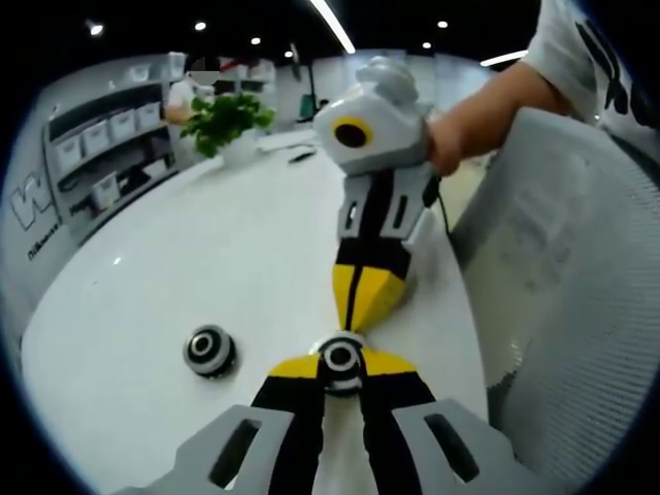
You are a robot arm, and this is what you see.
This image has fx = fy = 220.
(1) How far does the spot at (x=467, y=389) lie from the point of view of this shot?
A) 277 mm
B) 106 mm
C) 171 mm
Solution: B
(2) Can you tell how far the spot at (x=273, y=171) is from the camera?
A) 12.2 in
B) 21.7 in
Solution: B
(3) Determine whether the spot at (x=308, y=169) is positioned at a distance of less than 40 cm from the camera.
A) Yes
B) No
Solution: B
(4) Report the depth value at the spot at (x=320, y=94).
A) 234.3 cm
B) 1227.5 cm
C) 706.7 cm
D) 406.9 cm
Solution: D
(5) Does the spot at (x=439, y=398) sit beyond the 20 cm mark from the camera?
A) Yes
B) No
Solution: B
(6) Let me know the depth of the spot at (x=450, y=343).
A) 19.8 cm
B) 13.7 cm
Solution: B
